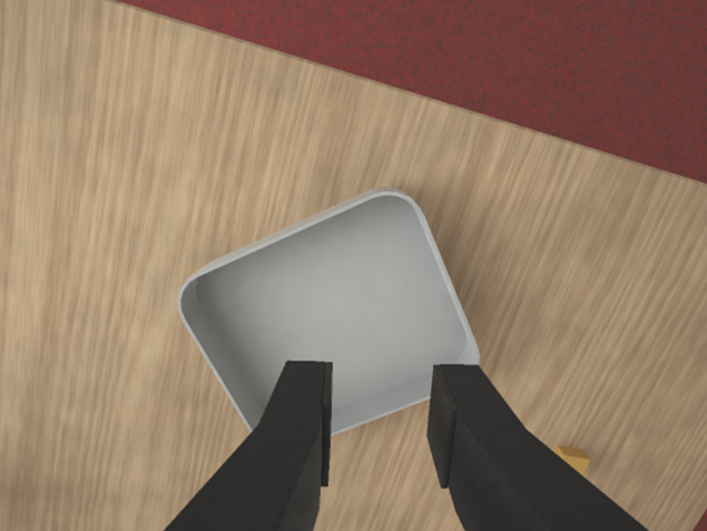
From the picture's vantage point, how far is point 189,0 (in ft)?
2.930

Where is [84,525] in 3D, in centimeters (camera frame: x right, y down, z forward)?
(-23.3, 22.5, 36.9)

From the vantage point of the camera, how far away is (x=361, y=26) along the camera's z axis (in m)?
0.903

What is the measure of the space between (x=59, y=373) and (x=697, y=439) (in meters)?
0.502

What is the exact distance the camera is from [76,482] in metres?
0.356

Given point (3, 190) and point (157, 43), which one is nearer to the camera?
point (157, 43)

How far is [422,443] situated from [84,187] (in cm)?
31.2

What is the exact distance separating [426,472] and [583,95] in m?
0.915

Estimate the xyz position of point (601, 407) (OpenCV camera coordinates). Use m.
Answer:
(0.193, 0.111, 0.331)

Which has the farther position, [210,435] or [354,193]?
[210,435]

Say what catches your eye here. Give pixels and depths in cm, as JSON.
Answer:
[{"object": "tray", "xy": [333, 310], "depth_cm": 30.7}, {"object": "block", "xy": [573, 458], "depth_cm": 32.9}]

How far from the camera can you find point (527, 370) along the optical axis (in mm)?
322

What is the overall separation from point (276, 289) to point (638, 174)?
10.08 inches

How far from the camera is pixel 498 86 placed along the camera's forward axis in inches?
36.71

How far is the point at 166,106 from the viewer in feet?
0.895

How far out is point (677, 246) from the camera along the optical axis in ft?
0.967

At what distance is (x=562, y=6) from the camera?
88.8 centimetres

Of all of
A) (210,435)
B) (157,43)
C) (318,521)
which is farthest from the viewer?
(318,521)
